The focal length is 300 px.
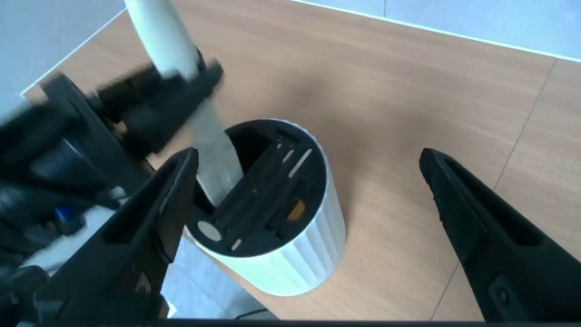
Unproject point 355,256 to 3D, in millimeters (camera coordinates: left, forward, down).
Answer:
(-93, 421, 135)

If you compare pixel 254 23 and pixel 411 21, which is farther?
pixel 254 23

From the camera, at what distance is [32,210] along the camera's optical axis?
20.3 centimetres

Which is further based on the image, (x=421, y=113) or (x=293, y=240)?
(x=421, y=113)

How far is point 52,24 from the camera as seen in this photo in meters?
0.794

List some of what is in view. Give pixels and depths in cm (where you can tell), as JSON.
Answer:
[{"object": "holder", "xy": [290, 245], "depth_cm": 26.5}, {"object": "blade", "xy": [216, 155]}]

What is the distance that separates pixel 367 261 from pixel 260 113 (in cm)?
34.8

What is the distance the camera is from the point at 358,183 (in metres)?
0.480

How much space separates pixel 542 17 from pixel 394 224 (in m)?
0.390

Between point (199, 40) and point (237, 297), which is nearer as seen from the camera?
point (199, 40)

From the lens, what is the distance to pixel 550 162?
17.19 inches

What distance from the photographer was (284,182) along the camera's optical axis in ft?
0.920

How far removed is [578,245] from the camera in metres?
0.373

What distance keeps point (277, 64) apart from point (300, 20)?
0.484 ft

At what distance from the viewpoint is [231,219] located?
0.273 m

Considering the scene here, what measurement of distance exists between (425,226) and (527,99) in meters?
0.300

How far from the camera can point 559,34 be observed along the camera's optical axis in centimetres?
45.7

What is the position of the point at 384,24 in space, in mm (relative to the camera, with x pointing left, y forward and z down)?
(-202, 631, -294)
